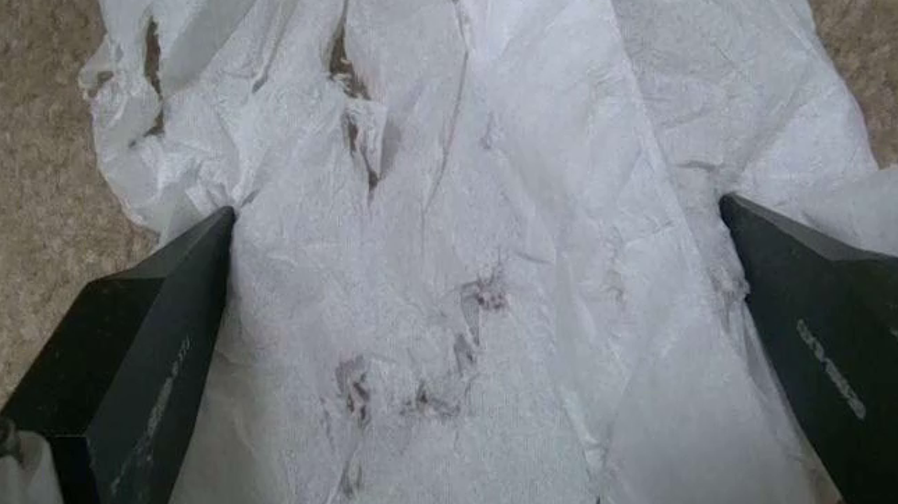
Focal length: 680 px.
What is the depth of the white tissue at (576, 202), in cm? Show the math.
Actual size: about 13.1 cm
Edge pixels: (133, 218), (861, 193)
Size in the image = sqrt((861 - 133)^2 + (218 - 193)^2) = 728 px
Depth = focal length * actual size / size in the image = 680 * 13.1 / 728 = 12.2 cm
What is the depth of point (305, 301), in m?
0.118
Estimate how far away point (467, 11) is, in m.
0.125
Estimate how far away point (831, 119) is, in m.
0.121
